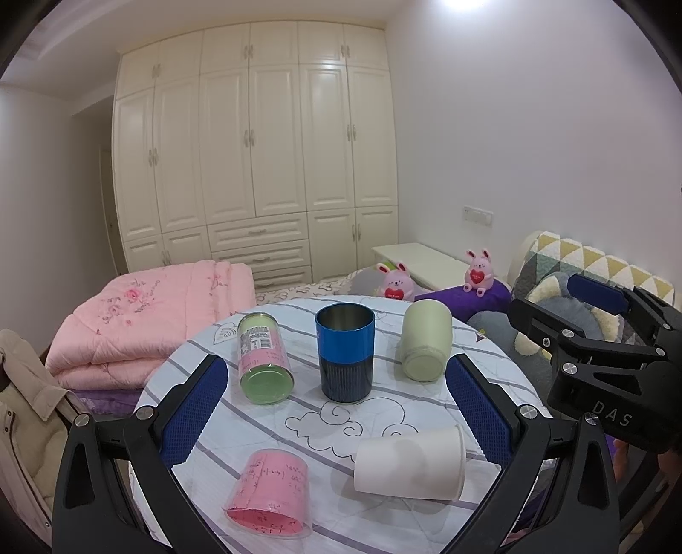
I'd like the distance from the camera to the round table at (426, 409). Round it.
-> 1 foot
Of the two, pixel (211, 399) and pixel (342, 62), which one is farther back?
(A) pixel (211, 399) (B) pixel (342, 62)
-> B
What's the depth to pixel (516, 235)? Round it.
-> 3 feet
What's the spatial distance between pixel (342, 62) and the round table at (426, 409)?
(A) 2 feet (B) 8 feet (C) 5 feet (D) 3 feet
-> B
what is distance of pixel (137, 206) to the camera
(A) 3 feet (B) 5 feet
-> B
